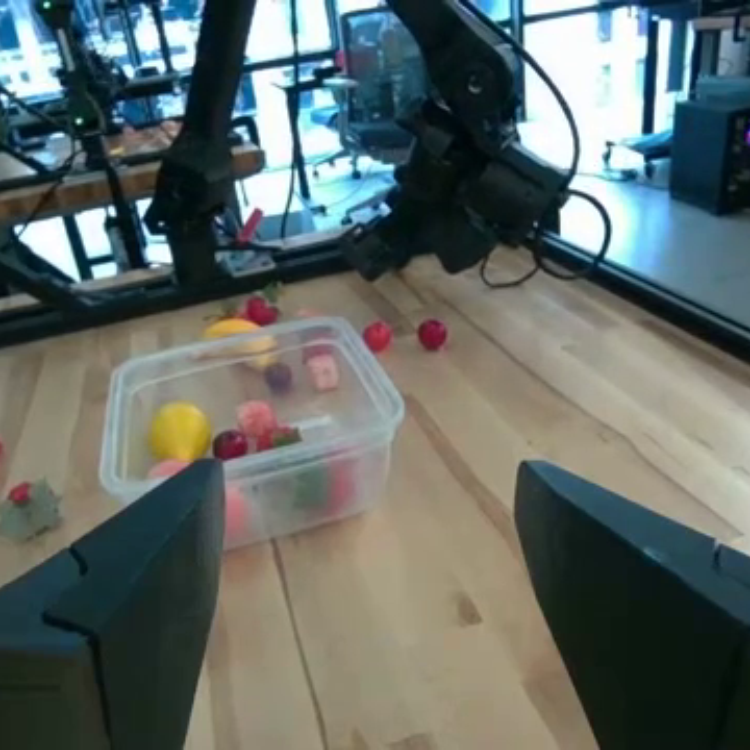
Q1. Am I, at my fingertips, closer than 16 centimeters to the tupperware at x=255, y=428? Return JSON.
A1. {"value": false}

